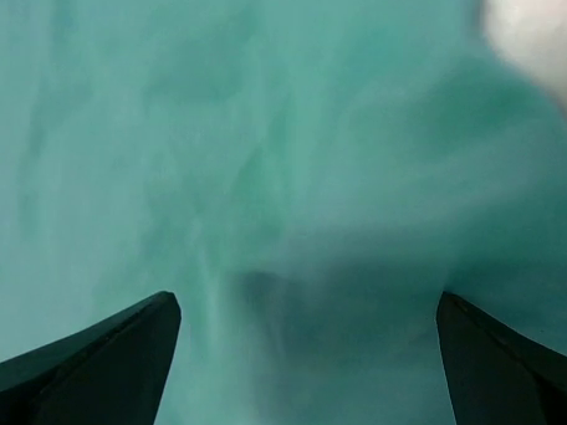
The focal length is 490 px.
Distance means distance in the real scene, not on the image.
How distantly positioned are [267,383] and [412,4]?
0.138 m

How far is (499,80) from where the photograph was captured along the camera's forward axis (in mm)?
120

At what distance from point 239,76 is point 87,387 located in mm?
98

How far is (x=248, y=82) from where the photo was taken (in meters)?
0.152

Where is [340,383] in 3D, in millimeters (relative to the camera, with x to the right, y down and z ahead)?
(20, 61, 168)

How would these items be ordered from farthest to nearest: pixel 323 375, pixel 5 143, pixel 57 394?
1. pixel 5 143
2. pixel 323 375
3. pixel 57 394

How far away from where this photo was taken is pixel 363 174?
14.3 cm

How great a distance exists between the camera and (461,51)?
4.80 inches

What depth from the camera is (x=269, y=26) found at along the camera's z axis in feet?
0.473

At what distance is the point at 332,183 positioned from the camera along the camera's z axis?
14.9cm

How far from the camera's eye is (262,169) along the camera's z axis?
0.158m

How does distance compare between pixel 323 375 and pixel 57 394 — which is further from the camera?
pixel 323 375

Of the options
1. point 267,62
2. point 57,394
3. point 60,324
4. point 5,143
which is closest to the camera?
point 57,394

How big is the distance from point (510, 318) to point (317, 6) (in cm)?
10.3

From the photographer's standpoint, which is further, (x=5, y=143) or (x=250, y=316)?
(x=5, y=143)

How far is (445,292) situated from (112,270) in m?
0.134

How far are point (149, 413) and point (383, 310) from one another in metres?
0.075

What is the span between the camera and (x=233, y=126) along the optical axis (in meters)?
0.159

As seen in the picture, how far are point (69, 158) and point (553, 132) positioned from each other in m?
0.169

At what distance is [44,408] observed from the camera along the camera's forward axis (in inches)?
3.19

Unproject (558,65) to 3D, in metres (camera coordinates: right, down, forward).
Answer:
(0.066, -0.035, 0.113)

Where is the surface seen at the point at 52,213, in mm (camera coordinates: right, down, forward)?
(-95, 1, 210)

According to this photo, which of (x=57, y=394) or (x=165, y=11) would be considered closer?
(x=57, y=394)
